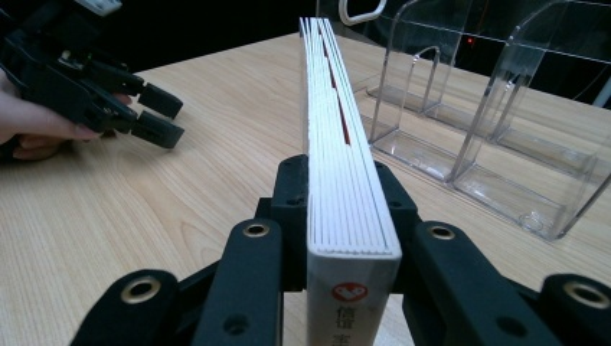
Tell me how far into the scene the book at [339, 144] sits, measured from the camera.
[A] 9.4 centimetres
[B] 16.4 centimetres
[A]
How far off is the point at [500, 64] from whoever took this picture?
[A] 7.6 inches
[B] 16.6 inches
[A]
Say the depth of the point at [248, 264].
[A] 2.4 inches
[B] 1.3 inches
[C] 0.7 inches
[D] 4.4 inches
[A]
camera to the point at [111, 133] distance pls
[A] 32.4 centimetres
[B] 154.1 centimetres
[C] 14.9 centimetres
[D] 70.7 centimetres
[A]
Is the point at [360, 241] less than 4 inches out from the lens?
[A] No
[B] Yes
[B]
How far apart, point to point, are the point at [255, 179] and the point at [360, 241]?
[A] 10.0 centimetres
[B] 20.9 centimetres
[B]
